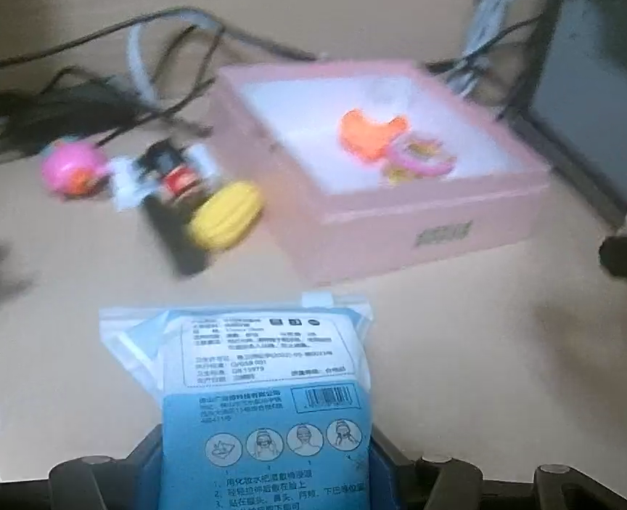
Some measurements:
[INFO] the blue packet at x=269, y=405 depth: 0.13 m
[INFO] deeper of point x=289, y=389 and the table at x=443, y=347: the table at x=443, y=347
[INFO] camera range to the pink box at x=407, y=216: 0.34 m
